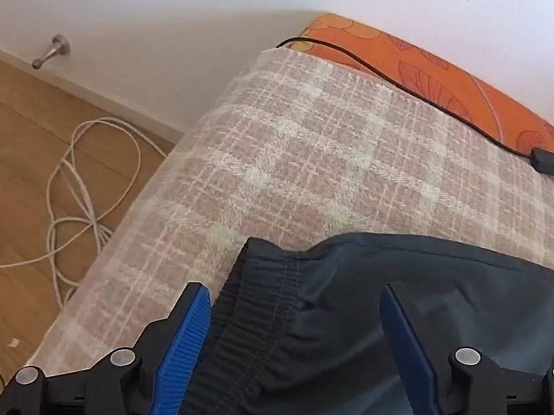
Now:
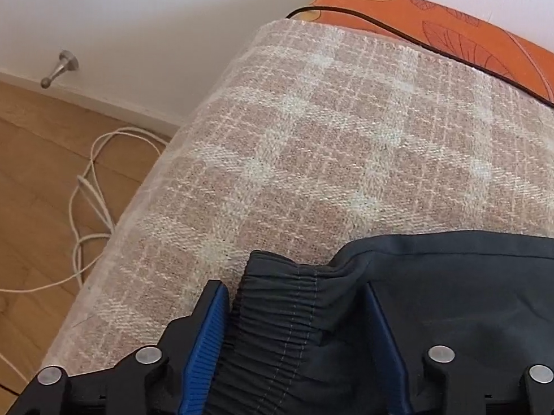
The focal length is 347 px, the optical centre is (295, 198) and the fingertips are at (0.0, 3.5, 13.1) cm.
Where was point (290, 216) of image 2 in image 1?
[281, 214]
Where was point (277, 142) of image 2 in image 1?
[273, 155]
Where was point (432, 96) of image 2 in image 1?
[398, 130]
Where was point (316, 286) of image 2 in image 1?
[299, 267]
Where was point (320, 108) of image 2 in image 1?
[309, 131]
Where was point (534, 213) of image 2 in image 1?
[470, 230]
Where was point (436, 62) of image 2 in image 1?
[405, 101]
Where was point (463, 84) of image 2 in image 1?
[425, 122]
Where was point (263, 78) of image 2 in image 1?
[264, 100]
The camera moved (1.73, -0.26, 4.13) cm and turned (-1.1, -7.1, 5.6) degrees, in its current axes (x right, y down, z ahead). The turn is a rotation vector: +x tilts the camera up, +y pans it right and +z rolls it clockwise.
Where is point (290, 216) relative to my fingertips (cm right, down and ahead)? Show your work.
Same point in image 1: (281, 214)
Lens distortion: small
Without the rotation = (281, 214) rotated by (1.1, 7.1, -5.6) degrees = (325, 207)
Parallax in x = 325 - 290 = 35 px
Pixels from centre = 325 - 295 = 30 px
Depth = (focal length · move right - pixels from centre · move ahead) / parallax = (347 · 1.73 - 30 · 4.13) / 35 = (600.31 - 123.9) / 35 = 476.41 / 35 = 13.6 cm
Right of the camera = (x - centre x) · depth / focal length = (290 - 295) · 13.6 / 347 = -0.2 cm
Down from the camera = (y - centre y) · depth / focal length = (216 - 198) · 13.6 / 347 = 0.7 cm
From the fingertips = (right, down, depth) - fingertips = (-0.2, 0.7, 13.6) - (0.0, 3.5, 13.1) = (-0.2, -2.8, 0.5) cm
Would the fingertips close on that exact spot? no
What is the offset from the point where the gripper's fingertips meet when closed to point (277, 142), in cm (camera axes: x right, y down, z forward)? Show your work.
Same point in image 1: (273, 155)
Lens distortion: small
Without the rotation = (273, 155) rotated by (1.1, 7.1, -5.6) degrees = (312, 149)
Parallax in x = 312 - 277 = 35 px
Pixels from centre = 312 - 295 = 17 px
Depth = (focal length · move right - pixels from centre · move ahead) / parallax = (347 · 1.73 - 17 · 4.13) / 35 = (600.31 - 70.21) / 35 = 530.1 / 35 = 15.1 cm
Right of the camera = (x - centre x) · depth / focal length = (277 - 295) · 15.1 / 347 = -0.8 cm
Down from the camera = (y - centre y) · depth / focal length = (142 - 198) · 15.1 / 347 = -2.4 cm
From the fingertips = (right, down, depth) - fingertips = (-0.8, -2.4, 15.1) - (0.0, 3.5, 13.1) = (-0.8, -5.9, 2.0) cm
Would the fingertips close on that exact spot? no
